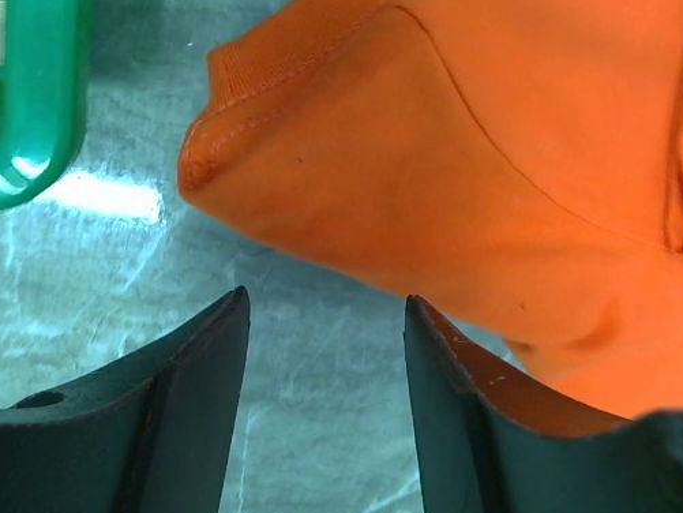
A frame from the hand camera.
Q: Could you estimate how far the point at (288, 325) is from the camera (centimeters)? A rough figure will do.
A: 19 cm
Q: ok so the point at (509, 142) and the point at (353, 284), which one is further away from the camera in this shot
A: the point at (353, 284)
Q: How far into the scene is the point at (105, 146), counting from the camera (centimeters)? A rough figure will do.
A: 16 cm
